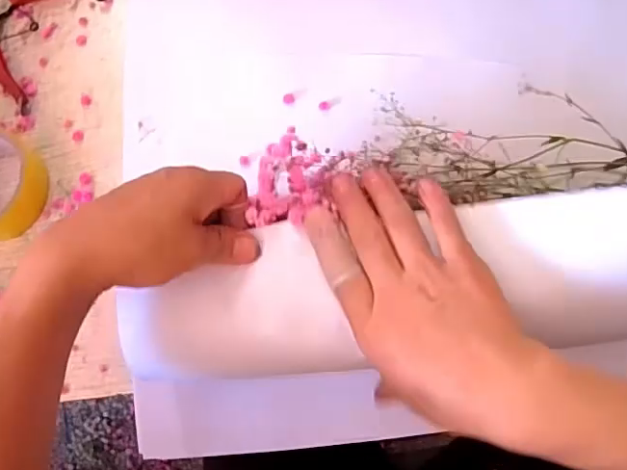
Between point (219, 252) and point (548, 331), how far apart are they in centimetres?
20.5

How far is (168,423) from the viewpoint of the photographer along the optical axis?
0.448m

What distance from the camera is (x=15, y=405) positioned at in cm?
26.7

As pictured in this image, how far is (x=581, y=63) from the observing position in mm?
521

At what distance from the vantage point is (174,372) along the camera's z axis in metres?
0.372

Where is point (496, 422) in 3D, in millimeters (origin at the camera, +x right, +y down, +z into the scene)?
(97, 99, 294)

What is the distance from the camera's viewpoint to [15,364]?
27.0 cm

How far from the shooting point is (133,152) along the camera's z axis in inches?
19.87

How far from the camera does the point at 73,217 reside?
12.09 inches

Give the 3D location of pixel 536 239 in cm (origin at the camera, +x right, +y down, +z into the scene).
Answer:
(13.3, 0.1, 33.7)

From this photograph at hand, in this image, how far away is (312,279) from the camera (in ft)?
1.195

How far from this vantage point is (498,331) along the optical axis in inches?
11.82

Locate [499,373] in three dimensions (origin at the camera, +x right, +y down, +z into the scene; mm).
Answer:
(95, 70, 288)

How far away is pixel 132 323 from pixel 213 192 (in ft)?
0.338
